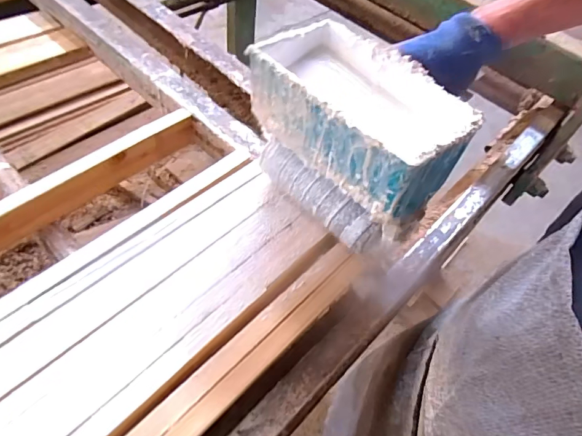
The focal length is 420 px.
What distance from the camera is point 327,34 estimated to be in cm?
40.4

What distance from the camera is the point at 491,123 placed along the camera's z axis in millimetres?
2048

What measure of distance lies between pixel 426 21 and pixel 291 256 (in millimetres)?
634

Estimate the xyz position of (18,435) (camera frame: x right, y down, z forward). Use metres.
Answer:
(-0.203, 0.161, 0.311)

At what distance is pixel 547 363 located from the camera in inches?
8.97

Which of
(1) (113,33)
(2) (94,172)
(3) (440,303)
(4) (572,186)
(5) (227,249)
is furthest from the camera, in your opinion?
(4) (572,186)

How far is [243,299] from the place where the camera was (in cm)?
39.4

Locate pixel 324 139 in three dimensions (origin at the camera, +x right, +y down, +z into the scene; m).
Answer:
(0.028, -0.065, 0.343)

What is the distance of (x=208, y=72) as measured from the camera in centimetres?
68.1

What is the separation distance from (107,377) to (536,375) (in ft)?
1.016

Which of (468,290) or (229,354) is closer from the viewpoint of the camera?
(229,354)

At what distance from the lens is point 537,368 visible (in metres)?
0.236

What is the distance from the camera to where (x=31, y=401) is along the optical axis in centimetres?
32.5

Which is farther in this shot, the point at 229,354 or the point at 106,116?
the point at 106,116

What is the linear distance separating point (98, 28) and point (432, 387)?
68.6cm

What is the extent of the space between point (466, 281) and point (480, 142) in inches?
35.04

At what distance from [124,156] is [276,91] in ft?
0.831

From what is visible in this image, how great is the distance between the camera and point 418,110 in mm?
368

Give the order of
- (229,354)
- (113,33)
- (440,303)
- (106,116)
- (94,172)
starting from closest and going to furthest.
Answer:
1. (229,354)
2. (94,172)
3. (113,33)
4. (440,303)
5. (106,116)

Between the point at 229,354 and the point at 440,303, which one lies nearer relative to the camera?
the point at 229,354

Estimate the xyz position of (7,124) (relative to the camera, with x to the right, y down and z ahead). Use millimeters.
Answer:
(-1088, -358, 1584)

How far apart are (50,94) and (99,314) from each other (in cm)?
162.0

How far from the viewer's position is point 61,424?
12.51 inches
